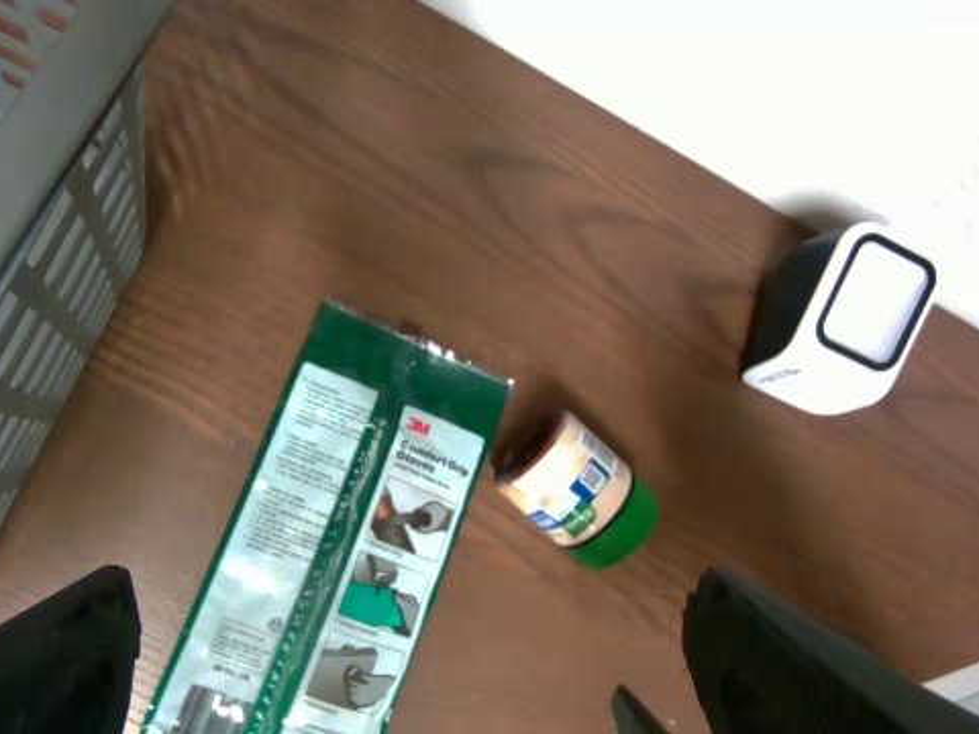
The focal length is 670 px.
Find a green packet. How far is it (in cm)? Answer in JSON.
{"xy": [317, 594], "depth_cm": 39.4}
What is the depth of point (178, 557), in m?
0.39
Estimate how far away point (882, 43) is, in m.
0.38
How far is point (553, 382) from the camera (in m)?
0.47
